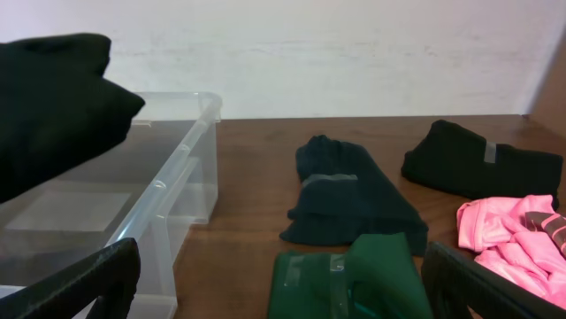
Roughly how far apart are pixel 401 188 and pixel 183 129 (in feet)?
1.004

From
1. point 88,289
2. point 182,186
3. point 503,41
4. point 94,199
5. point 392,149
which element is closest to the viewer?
point 88,289

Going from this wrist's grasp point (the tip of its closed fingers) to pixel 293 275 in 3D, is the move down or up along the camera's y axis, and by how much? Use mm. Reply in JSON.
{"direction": "down", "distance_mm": 63}

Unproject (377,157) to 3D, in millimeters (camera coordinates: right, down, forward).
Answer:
(161, -2, 478)

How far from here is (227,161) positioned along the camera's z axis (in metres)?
0.471

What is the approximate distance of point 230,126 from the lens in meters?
0.590

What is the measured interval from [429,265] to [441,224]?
28.9 cm

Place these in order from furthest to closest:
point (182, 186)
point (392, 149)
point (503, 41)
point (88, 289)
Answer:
point (503, 41) → point (392, 149) → point (182, 186) → point (88, 289)

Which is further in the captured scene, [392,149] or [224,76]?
[224,76]

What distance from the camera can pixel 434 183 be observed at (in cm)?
38.9

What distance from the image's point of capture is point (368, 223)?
0.300 metres

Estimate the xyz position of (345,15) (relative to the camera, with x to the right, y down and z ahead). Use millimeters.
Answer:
(119, -261, 522)

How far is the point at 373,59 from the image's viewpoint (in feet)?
1.843

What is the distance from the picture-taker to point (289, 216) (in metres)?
0.349

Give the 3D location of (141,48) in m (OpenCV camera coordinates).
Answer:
(-0.266, -0.210, 0.544)

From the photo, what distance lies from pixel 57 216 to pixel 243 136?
12.03 inches

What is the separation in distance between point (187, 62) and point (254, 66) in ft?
0.430

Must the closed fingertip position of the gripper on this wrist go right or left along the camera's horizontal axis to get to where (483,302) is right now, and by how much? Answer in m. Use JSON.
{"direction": "right", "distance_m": 0.051}

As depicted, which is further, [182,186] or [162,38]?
[162,38]

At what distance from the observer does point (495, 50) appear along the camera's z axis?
55.6 cm

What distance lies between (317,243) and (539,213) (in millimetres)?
228

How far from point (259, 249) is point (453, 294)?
0.250m

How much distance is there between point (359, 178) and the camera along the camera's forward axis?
0.365 metres

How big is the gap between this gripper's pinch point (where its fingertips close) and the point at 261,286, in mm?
200

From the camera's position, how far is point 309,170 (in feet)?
1.254

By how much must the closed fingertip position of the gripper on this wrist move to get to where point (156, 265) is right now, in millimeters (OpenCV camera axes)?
(-100, 51, 135)
